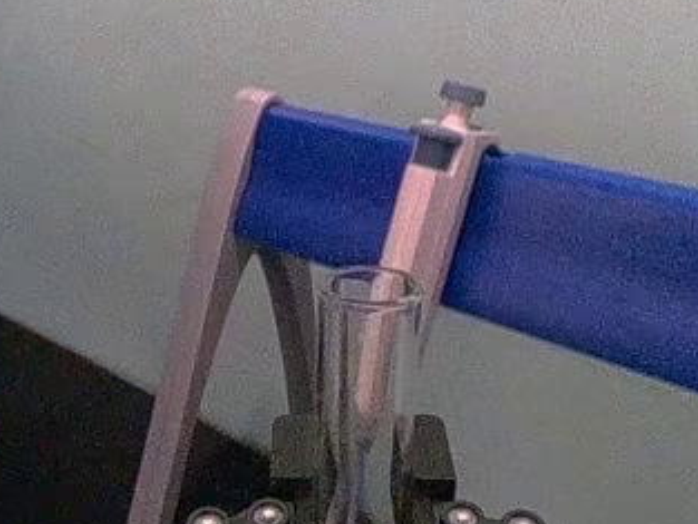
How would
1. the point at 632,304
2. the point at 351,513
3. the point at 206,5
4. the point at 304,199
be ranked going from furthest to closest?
the point at 206,5
the point at 304,199
the point at 632,304
the point at 351,513

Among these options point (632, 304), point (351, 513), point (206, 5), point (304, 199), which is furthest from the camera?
point (206, 5)

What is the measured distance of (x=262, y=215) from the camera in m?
0.423

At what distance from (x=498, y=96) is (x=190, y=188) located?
0.259 meters

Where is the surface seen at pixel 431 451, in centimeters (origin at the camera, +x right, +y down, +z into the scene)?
(1.4, 3.1, 15.1)

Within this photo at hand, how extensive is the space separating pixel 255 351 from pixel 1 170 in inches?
12.78

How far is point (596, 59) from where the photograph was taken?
43.1 cm

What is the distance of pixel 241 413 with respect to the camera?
2.127 ft

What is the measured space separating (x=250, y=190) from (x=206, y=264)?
0.042 m

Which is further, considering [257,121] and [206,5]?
[206,5]

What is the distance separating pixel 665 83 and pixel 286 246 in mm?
195

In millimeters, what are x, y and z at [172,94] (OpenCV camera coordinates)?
(-128, -121, 624)

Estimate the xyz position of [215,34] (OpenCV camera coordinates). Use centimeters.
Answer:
(-9.1, -15.5, 58.4)

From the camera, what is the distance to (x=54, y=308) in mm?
773

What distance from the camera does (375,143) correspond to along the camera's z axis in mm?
389

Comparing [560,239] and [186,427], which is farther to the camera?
[186,427]

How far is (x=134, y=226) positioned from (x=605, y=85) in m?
0.390

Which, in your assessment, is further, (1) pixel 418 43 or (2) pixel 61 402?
(2) pixel 61 402

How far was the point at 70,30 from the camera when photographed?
68.0cm

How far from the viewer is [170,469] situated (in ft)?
1.457

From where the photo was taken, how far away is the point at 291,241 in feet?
1.357

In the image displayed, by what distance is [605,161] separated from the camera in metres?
0.440
